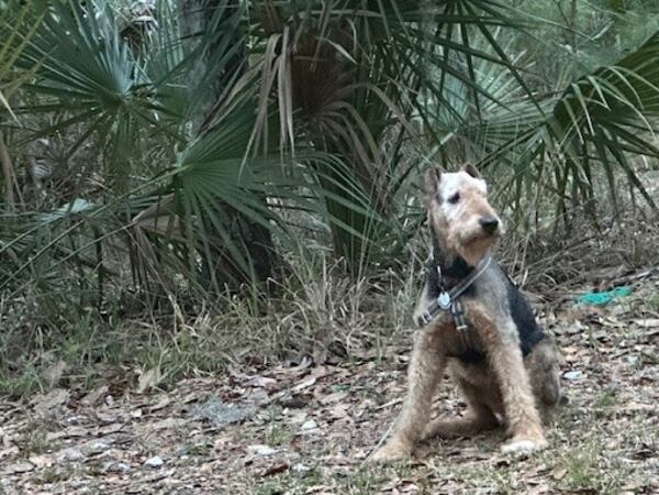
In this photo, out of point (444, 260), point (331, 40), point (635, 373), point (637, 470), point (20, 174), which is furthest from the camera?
point (20, 174)

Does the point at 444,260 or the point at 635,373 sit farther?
the point at 635,373

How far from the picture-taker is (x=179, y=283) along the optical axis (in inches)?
323

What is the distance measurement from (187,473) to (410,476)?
121 centimetres

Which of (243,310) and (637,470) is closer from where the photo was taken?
(637,470)

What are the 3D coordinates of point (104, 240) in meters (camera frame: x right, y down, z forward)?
(-1.59, -0.05, 8.20)

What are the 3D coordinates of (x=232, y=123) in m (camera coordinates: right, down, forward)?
(-0.63, -0.80, 7.47)

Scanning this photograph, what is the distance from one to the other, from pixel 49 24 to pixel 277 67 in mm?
1653

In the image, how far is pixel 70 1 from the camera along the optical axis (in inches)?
301

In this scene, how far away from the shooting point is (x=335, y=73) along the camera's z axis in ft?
24.8

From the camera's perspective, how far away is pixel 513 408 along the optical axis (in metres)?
5.01

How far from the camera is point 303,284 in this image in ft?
24.8

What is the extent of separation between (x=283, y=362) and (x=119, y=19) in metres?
5.78

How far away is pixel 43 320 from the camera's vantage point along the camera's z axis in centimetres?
812

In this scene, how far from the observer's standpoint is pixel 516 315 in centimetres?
528

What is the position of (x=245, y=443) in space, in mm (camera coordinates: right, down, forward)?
(-425, 991, 5840)

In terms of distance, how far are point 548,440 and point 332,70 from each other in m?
3.38

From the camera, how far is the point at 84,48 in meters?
7.73

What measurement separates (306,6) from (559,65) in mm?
4646

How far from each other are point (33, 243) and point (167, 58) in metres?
1.90

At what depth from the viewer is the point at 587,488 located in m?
4.20

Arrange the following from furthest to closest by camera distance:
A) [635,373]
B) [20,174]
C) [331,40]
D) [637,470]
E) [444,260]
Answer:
[20,174] > [331,40] > [635,373] > [444,260] > [637,470]
